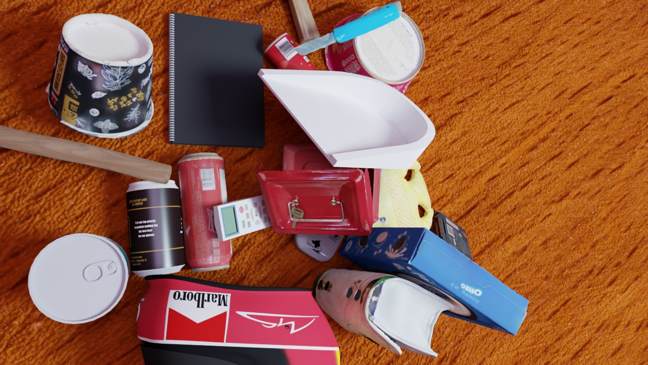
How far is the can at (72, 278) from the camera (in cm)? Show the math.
Edges: (28, 277), (128, 277)
Physical span parallel to the image plane ≈ 12.7 cm
Apparent span = 128 - 28 = 100 px
Focal length ≈ 460 px
Depth = focal length · physical span / apparent span = 460 · 12.7 / 100 = 58.4 cm
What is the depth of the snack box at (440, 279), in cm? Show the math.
Edges: (348, 236), (518, 329)
Physical span parallel to the image plane ≈ 29.6 cm
Apparent span = √((518 - 348)² + (329 - 236)²) = 194 px
Depth = focal length · physical span / apparent span = 460 · 29.6 / 194 = 70.2 cm
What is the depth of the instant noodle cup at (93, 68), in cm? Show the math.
Edges: (101, 14), (101, 137)
Physical span parallel to the image plane ≈ 16.3 cm
Apparent span = 137 - 14 = 123 px
Depth = focal length · physical span / apparent span = 460 · 16.3 / 123 = 61.0 cm
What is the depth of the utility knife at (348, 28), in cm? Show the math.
Edges: (299, 54), (401, 6)
Physical span parallel to the image plane ≈ 18.3 cm
Apparent span = √((401 - 299)² + (54 - 6)²) = 113 px
Depth = focal length · physical span / apparent span = 460 · 18.3 / 113 = 74.5 cm
